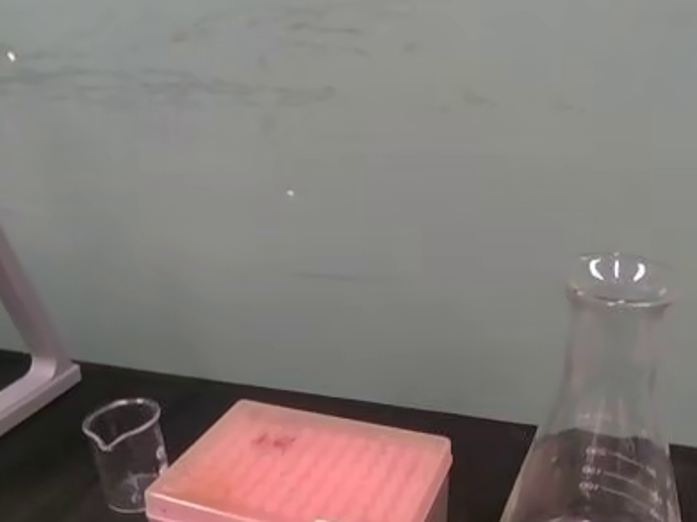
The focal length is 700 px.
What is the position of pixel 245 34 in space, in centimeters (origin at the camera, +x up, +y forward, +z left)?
(20.8, 67.1, 9.5)

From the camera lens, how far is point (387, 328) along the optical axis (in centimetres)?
73.1

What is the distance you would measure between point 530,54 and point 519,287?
0.686ft

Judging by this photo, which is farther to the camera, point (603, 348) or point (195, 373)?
point (195, 373)

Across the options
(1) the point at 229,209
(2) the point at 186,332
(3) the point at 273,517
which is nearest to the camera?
(3) the point at 273,517

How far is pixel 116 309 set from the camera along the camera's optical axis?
85.9cm

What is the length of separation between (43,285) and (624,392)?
80.1 cm

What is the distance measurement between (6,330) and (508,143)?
2.297 feet

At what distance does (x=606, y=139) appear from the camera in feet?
1.929

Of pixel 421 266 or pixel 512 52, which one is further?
pixel 421 266

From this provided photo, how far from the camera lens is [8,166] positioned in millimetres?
836

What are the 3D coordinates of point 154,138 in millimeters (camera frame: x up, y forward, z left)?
(126, 749, 201)

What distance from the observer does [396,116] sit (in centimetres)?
64.7

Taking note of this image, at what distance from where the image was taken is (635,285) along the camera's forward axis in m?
0.236

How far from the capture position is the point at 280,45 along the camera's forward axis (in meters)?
0.662

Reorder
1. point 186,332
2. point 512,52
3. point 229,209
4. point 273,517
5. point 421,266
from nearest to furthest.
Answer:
point 273,517 < point 512,52 < point 421,266 < point 229,209 < point 186,332

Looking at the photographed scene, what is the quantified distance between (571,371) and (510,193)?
1.314 ft

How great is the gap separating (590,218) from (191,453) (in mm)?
431

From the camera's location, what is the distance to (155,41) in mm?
707

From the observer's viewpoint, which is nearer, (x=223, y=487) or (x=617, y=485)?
(x=617, y=485)

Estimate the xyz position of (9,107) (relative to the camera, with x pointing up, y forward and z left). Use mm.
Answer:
(168, 802, 374)

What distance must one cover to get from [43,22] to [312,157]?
0.315m

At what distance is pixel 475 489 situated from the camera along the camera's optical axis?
361mm
